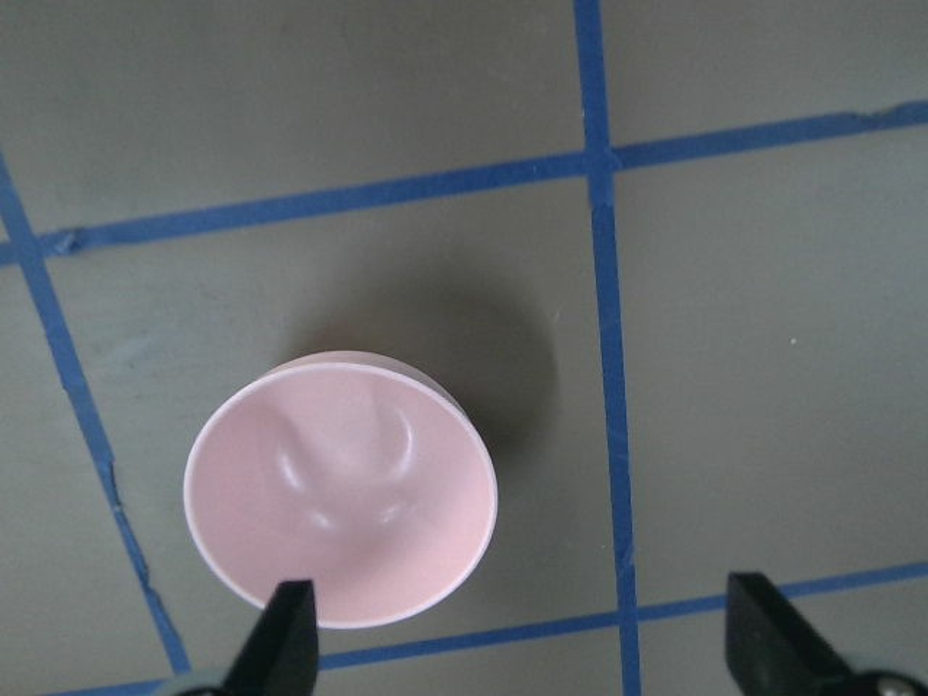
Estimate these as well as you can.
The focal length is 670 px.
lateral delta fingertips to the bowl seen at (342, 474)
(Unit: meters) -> left 0.072
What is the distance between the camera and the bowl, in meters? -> 0.317
